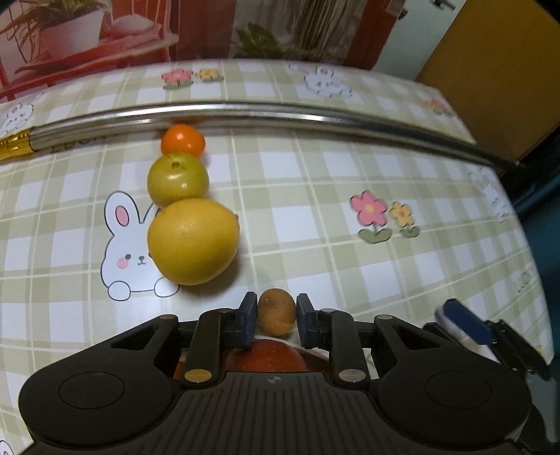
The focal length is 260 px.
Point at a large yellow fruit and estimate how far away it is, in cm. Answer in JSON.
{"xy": [193, 236], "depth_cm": 13.1}
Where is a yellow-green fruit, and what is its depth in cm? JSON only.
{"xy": [177, 176], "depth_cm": 15.7}
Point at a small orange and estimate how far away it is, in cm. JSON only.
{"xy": [181, 138], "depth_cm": 18.3}
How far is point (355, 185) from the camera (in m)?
0.234
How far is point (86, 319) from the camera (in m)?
0.138
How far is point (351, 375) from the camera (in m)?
0.059
